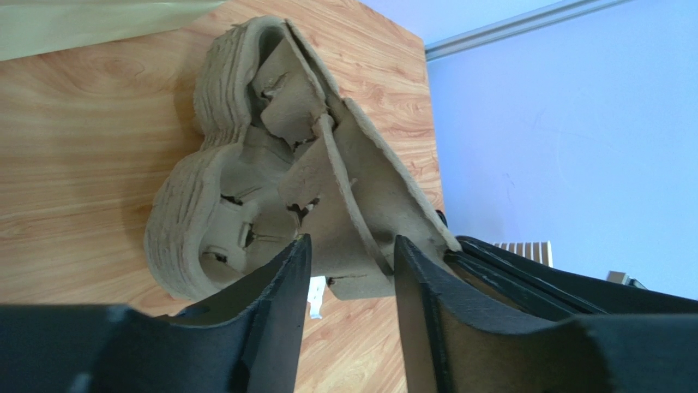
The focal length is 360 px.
[request] Tell me: point <483, 117> or point <281, 147>, which is nearer the camera?
[reply] Should be point <281, 147>.
[request] Between point <674, 308> and point <117, 190>, how far is it, in inches? Roughly is fine.
[reply] They're about 12 in apart.
[request] Find the distance between point <122, 182> and the camera. In inches, please. Roughly is fine.
[reply] 10 in or so.
[request] what depth is point <674, 308> at
In inches, please. Roughly is fine.
[reply] About 5 in.
[request] ok so point <320, 337> and point <117, 190>, which one is further away from the camera in this shot
[reply] My answer is point <320, 337>.
[request] Estimate the distance from the camera to point <351, 335>. In inches, please. Roughly is fine.
[reply] Somewhere near 18 in.
